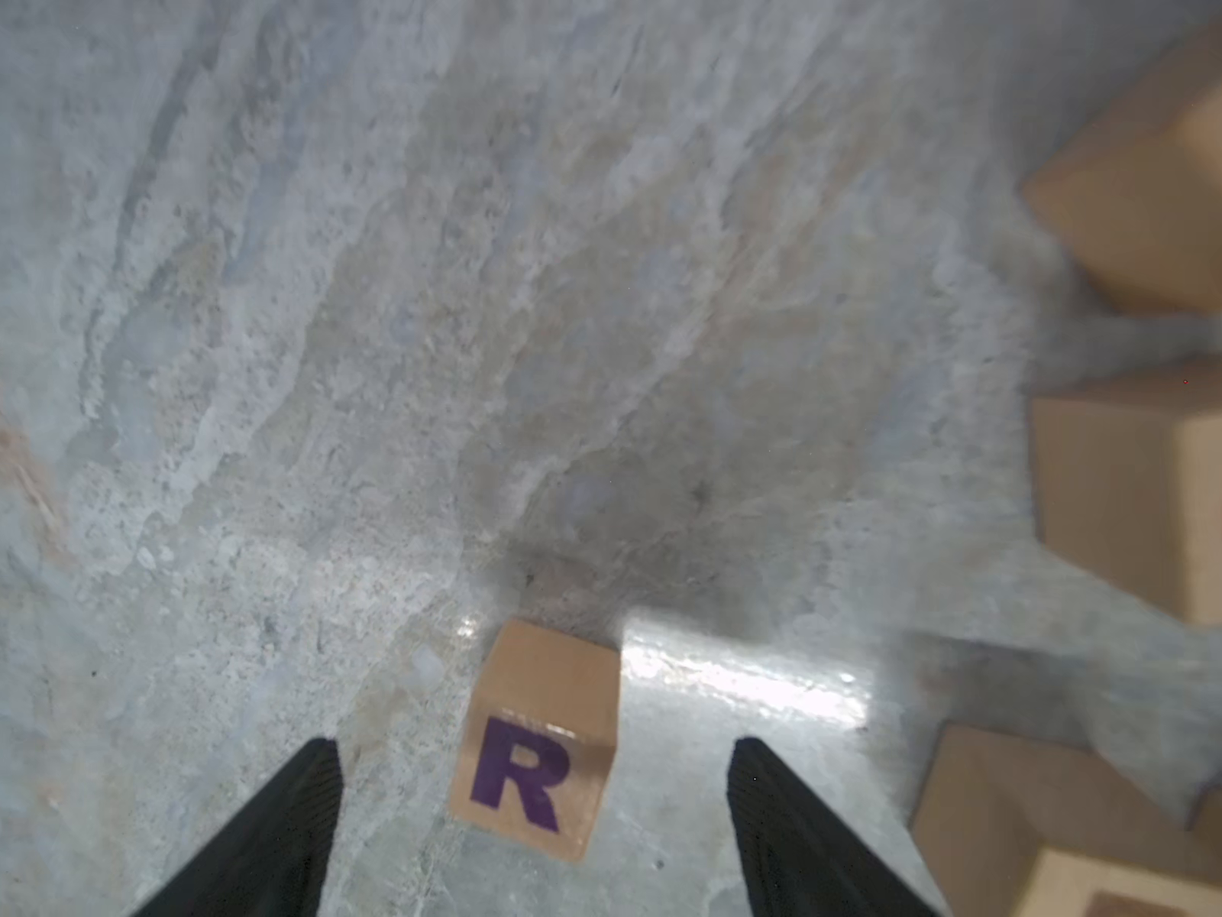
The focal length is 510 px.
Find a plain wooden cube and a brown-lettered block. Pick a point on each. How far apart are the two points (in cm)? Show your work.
Plain wooden cube: at (1110, 479), depth ≈ 8.1 cm
Brown-lettered block: at (541, 737), depth ≈ 9.8 cm
Offset across the image ≈ 10.2 cm
Depth offset = 9.8 − 8.1 = 1.7 cm
Distance = √(offset across the image² + depth offset²) = √(10.2² + 1.7²) = 10.3 cm
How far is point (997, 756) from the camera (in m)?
0.104
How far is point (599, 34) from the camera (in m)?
0.097
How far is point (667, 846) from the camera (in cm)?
13.2
